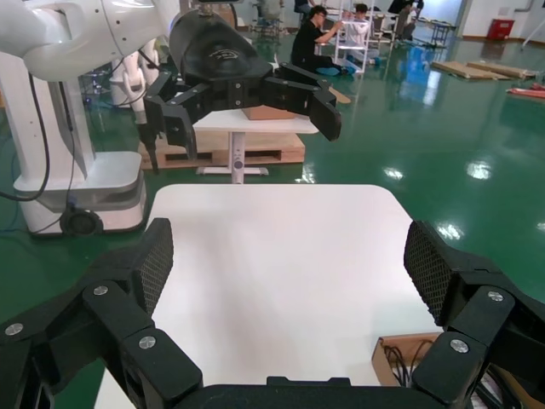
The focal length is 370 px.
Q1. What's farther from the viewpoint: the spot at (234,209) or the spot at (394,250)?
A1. spot at (234,209)

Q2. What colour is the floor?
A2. The floor is green.

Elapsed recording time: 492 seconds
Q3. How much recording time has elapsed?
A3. The elapsed recording time is 492 seconds.

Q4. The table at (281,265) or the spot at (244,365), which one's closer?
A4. spot at (244,365)

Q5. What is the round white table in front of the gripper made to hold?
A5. The table isn't round; it's rectangular with rounded corners.

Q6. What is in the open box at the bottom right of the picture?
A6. Black cables.

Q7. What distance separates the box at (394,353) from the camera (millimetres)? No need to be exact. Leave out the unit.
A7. 476

